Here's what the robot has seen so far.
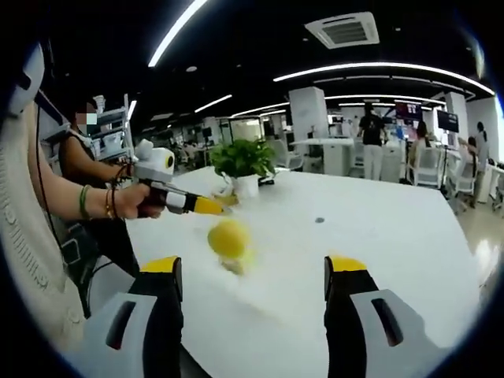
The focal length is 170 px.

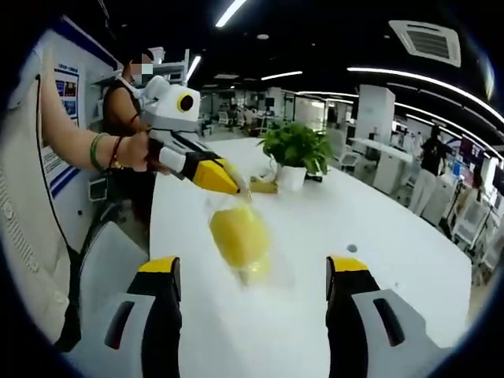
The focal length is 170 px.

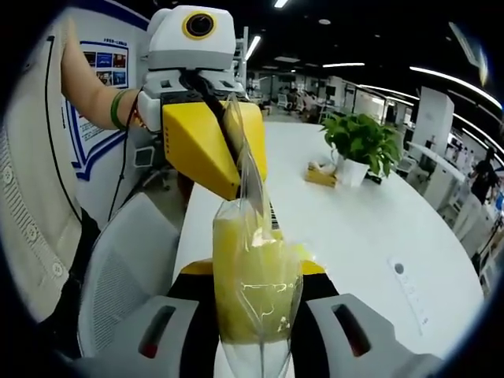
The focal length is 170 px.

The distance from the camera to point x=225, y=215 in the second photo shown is eighteen centimetres.
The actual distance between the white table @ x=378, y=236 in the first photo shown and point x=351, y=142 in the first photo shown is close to two hundred ninety-nine centimetres.
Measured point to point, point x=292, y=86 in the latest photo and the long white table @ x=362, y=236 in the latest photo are six hundred twenty centimetres apart.
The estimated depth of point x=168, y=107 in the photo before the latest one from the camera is eighteen centimetres.
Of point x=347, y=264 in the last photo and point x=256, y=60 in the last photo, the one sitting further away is point x=256, y=60 in the last photo.
